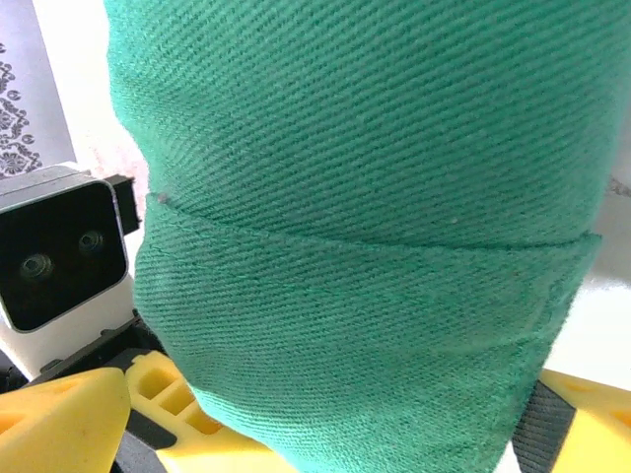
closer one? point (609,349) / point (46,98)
Point (609,349) sits closer.
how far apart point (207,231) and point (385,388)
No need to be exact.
They're about 4 cm apart.
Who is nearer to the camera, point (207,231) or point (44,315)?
Point (207,231) is in front.
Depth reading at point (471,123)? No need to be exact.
5 cm.
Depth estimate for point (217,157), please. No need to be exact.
Point (217,157) sits about 6 cm away.
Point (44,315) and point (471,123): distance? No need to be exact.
Around 14 cm, point to point.
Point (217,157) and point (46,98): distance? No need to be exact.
approx 65 cm
